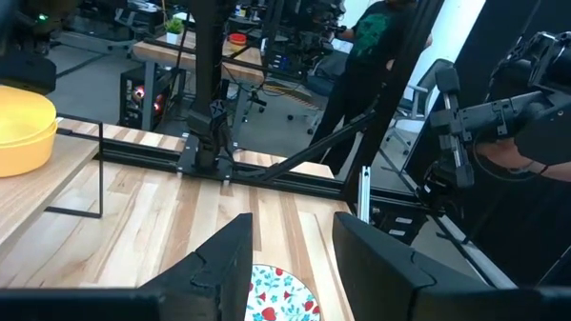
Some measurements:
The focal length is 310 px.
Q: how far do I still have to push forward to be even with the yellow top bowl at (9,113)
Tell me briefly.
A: About 286 mm.
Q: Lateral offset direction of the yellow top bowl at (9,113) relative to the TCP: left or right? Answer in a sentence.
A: The answer is left.
